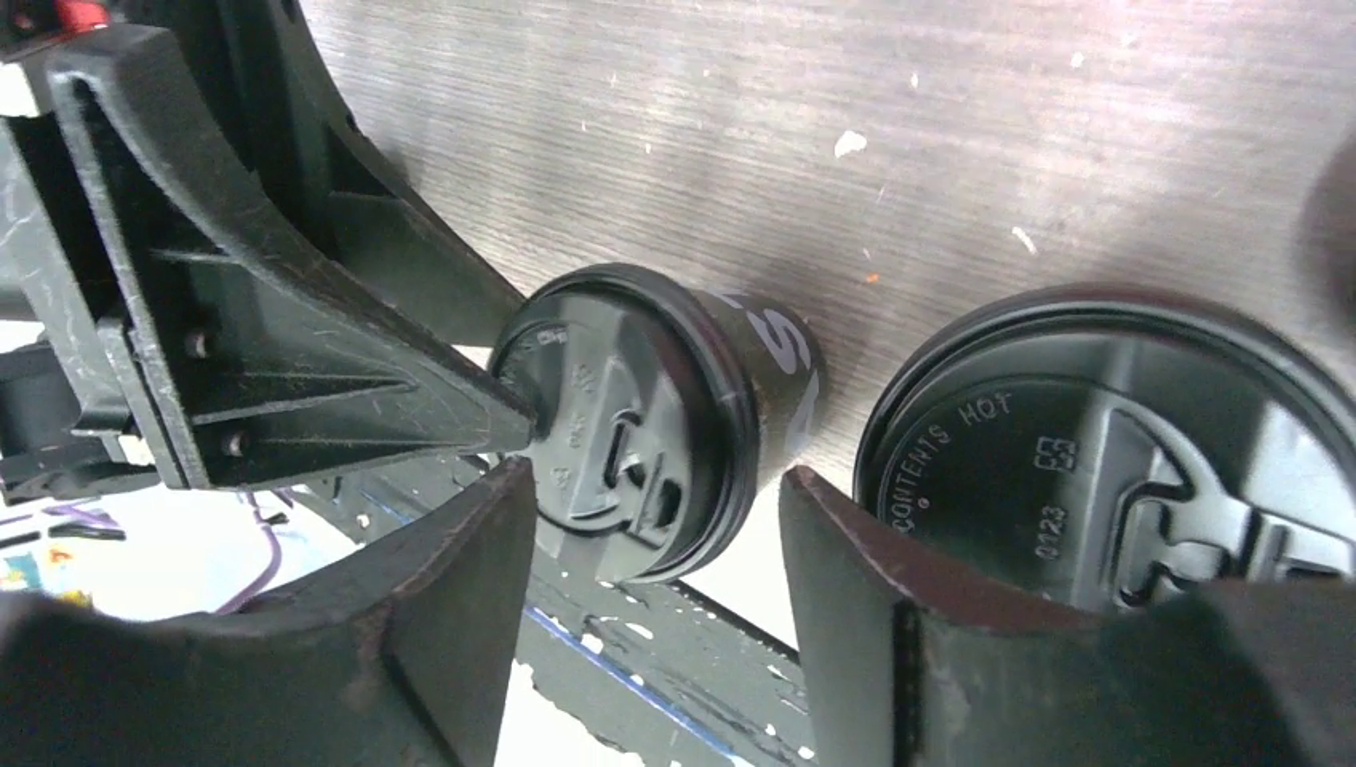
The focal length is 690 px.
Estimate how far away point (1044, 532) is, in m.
0.13
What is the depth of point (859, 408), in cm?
24.9
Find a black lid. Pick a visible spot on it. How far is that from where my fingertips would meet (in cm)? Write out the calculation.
Where the fingertips would meet: pixel (655, 476), depth ≈ 14.9 cm
Black lid: pixel (629, 454), depth ≈ 17.2 cm
Forward = object depth − fingertip depth = 17.2 − 14.9 = 2.3 cm
Right of the fingertips ≈ -0.7 cm
Down from the fingertips ≈ -0.2 cm
Straight-line distance = √(forward² + right² + down²) = √(2.3² + (-0.7)² + (-0.2)²) = 2.4 cm
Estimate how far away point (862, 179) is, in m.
0.23
